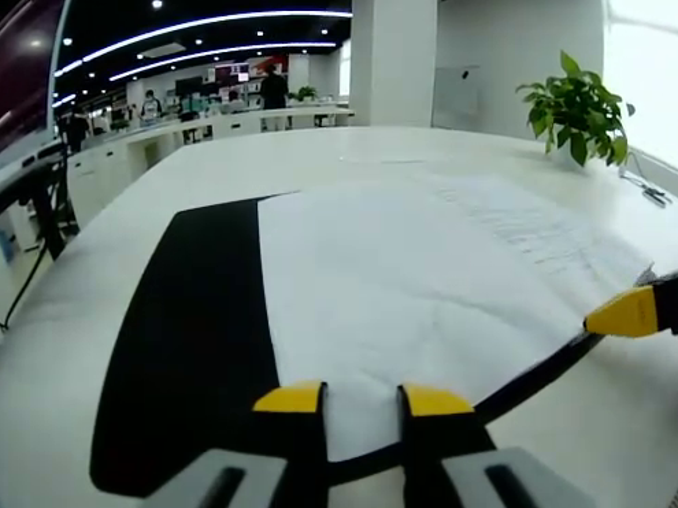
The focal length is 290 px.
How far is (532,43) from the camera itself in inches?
70.06

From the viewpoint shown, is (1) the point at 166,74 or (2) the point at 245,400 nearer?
(2) the point at 245,400

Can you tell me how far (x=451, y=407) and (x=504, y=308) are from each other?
99mm

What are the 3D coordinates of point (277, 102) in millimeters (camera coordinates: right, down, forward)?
(-985, -2328, 3943)

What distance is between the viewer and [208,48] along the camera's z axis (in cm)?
485.3

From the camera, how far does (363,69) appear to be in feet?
8.143

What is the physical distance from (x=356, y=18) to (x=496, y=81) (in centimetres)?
167.5

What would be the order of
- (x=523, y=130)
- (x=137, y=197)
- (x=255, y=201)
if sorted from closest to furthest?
(x=255, y=201) < (x=137, y=197) < (x=523, y=130)

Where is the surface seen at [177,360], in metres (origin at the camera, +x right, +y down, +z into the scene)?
(-0.092, 0.059, 0.136)

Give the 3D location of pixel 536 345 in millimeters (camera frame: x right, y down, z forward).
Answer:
(107, 51, 125)

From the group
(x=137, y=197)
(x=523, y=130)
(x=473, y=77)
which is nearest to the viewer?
(x=137, y=197)

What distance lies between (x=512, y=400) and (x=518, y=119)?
10.165 feet

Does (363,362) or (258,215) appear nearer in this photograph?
(363,362)

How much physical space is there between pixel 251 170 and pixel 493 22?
350.3 centimetres

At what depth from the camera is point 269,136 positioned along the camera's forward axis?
862 mm

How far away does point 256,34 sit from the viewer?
16.285 feet

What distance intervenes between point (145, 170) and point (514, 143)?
9.307ft

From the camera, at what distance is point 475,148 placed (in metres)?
0.727

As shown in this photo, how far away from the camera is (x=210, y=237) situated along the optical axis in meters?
0.261

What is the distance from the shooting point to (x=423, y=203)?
0.977ft

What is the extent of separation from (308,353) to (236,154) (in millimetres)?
619

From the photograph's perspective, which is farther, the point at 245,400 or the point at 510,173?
the point at 510,173

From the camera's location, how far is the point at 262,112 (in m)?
2.397
